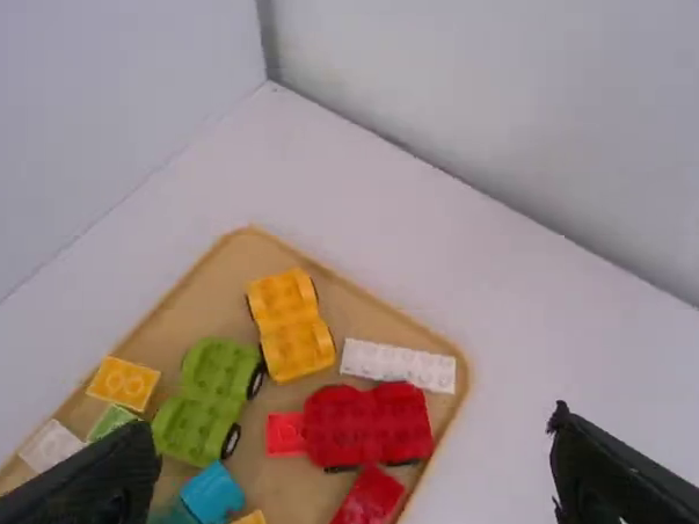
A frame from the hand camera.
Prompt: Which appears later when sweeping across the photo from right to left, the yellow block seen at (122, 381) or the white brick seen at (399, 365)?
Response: the yellow block

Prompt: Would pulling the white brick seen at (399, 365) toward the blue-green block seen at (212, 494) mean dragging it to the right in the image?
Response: no

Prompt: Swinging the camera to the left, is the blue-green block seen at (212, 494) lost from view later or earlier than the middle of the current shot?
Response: later

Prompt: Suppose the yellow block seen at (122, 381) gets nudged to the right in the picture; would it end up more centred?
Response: yes

